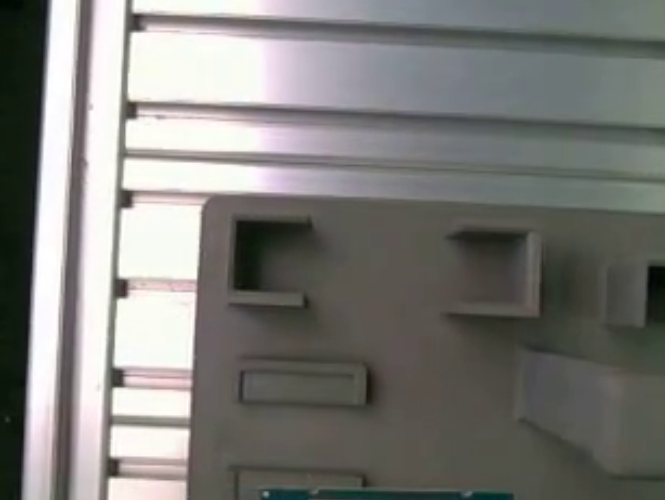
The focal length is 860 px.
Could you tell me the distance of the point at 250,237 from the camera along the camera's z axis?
1.215 ft

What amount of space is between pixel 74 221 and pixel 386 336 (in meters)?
0.15

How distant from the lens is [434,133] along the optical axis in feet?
1.28

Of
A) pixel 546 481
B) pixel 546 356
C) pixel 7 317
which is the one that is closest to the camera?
pixel 546 356

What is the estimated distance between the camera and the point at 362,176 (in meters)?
0.39

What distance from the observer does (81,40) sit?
390 millimetres

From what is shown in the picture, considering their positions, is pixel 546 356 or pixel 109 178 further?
pixel 109 178

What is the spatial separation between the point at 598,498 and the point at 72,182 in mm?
273

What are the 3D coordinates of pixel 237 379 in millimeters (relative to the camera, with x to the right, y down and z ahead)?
(-40, 55, 363)

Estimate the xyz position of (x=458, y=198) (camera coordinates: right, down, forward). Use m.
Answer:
(0.057, -0.023, 0.389)

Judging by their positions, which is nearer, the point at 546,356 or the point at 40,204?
the point at 546,356

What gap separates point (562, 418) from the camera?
31.4 centimetres

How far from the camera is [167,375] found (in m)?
0.38

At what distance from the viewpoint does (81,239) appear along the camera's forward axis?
385 millimetres

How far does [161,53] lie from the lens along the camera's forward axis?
1.278 feet

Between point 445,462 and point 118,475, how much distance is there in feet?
0.48

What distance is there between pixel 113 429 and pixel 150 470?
25 millimetres

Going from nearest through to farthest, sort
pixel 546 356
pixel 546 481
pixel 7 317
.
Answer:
1. pixel 546 356
2. pixel 546 481
3. pixel 7 317

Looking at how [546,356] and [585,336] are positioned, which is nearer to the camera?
[546,356]

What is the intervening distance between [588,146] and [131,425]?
0.24 m

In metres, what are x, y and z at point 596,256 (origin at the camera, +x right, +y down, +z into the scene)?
(0.117, 0.003, 0.382)

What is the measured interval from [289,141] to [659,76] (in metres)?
0.17

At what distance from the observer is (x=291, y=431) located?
37.4cm
